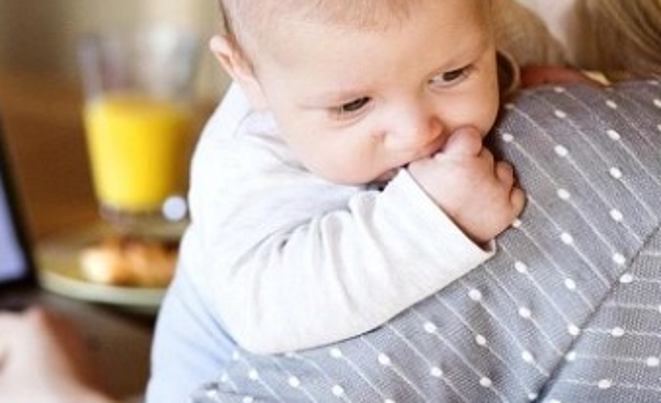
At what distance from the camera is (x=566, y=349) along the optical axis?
85 centimetres

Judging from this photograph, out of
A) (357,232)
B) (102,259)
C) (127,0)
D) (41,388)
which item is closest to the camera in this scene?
(357,232)

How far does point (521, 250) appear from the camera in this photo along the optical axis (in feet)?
2.78

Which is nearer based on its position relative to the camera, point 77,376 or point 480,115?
point 480,115

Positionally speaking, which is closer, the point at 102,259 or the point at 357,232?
the point at 357,232

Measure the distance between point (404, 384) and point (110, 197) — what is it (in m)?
0.91

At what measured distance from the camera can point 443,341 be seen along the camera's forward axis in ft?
2.75

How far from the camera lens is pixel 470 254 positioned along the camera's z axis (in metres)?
0.83

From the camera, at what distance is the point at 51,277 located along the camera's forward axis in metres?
1.57

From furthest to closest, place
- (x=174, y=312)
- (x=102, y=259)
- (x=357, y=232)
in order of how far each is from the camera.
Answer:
(x=102, y=259)
(x=174, y=312)
(x=357, y=232)

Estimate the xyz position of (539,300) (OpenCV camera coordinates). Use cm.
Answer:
(9, 5, 85)

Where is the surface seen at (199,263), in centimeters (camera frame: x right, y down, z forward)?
(-7, 3, 95)

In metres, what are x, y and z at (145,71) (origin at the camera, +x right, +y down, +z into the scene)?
(-0.17, -0.12, 1.71)

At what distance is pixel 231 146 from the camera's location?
93cm

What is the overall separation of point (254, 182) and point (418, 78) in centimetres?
11

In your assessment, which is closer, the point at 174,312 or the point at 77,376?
the point at 174,312

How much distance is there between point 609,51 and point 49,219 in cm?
82

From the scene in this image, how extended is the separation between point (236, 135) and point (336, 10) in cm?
13

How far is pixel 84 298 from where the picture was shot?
60.6 inches

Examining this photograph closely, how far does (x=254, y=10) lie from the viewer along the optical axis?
0.85m

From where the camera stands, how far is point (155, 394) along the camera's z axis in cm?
104

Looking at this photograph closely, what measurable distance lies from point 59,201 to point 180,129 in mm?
192
